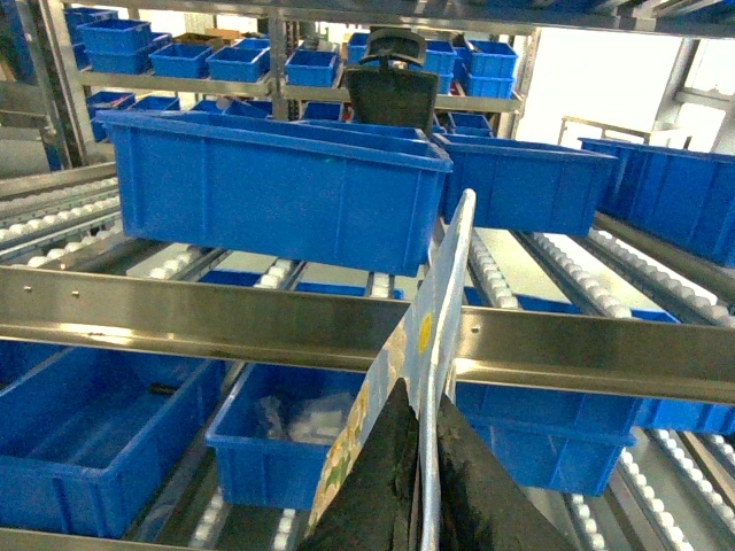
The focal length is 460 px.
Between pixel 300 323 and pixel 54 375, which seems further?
pixel 54 375

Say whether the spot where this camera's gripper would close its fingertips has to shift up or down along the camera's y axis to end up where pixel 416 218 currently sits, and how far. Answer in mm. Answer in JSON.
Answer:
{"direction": "up", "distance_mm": 117}

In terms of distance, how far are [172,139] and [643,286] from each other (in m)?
0.790

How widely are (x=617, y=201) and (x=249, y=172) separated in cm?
87.6

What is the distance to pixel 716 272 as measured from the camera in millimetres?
760

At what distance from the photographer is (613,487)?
38.34 inches

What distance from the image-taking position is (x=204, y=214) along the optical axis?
0.648 m

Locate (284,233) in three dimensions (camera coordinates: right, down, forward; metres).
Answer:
(-0.131, -0.077, 0.654)

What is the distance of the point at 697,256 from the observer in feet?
2.745

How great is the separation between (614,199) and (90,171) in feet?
4.445

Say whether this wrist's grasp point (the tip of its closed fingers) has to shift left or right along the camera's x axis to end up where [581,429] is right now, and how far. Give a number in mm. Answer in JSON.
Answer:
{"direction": "right", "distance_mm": 407}

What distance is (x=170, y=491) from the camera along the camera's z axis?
92.8cm

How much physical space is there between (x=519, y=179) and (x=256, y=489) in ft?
2.613

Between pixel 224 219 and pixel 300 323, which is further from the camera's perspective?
pixel 224 219

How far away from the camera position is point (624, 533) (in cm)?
91.1

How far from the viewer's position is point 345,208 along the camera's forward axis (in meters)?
0.629

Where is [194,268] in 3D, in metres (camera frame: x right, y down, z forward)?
(-0.264, -0.028, 0.665)

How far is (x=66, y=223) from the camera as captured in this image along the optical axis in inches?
34.54

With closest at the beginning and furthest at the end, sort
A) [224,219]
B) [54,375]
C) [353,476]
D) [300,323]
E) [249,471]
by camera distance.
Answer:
[353,476] → [300,323] → [224,219] → [249,471] → [54,375]

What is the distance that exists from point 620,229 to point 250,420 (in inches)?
37.41

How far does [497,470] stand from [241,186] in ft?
2.018

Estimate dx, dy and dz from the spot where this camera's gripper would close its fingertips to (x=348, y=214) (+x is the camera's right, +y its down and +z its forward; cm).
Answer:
(-4.7, -12.4, 53.1)

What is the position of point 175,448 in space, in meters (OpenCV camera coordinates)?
(-0.434, 0.348, 0.984)

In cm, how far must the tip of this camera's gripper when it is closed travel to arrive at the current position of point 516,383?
48.8

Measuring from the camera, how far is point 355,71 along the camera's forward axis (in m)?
2.016

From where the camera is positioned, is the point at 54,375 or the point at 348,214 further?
the point at 54,375

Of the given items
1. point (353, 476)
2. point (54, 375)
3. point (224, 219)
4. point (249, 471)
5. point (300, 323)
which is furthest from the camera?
point (54, 375)
